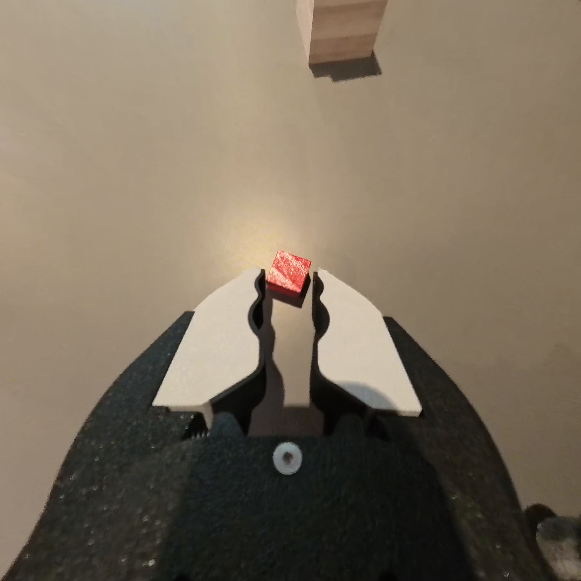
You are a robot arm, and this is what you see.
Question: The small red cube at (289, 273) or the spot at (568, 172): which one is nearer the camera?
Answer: the small red cube at (289, 273)

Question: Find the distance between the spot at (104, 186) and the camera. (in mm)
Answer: 164 mm

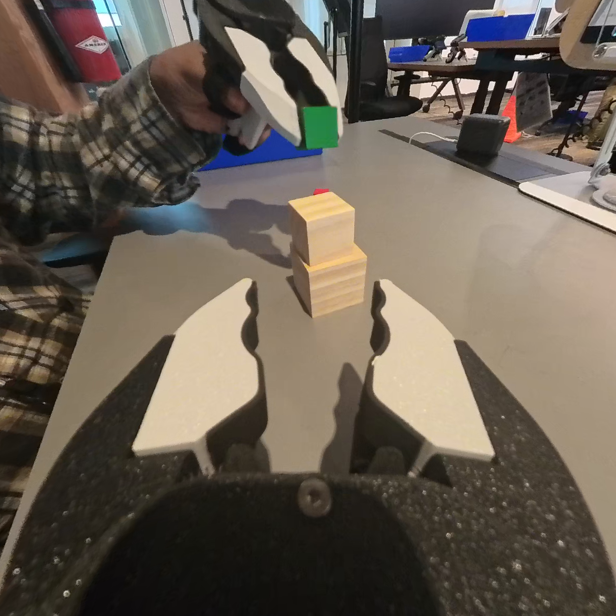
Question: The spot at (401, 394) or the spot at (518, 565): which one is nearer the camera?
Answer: the spot at (518, 565)

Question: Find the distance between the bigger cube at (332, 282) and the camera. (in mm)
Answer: 232 mm

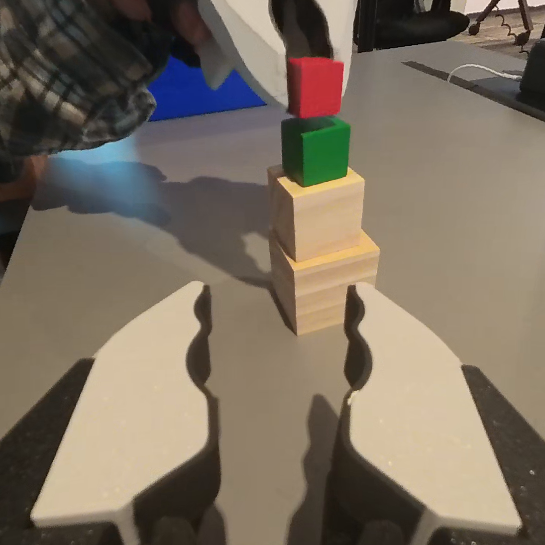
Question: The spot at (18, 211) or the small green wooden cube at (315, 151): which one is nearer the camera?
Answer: the small green wooden cube at (315, 151)

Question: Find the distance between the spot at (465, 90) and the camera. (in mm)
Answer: 606 mm

